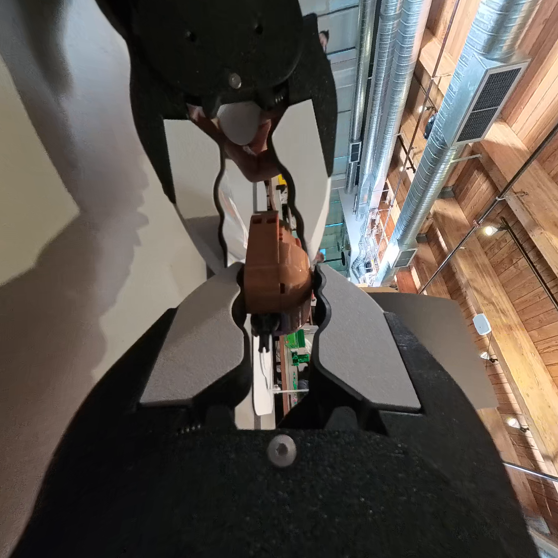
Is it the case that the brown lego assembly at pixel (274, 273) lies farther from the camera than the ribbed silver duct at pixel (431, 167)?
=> no
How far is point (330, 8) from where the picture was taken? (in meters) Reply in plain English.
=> The scene depth at point (330, 8) is 4.91 m.
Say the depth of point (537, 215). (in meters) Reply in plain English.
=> Point (537, 215) is at a depth of 2.28 m.
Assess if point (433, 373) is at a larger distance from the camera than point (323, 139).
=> no
